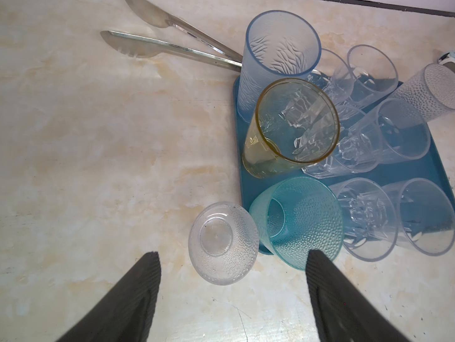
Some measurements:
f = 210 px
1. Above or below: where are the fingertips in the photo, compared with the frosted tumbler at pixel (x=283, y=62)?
below
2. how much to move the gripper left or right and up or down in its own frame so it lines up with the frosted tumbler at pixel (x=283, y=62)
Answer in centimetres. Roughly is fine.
right by 7 cm / up by 5 cm
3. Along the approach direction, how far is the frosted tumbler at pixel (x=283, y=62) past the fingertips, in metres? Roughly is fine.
0.25 m
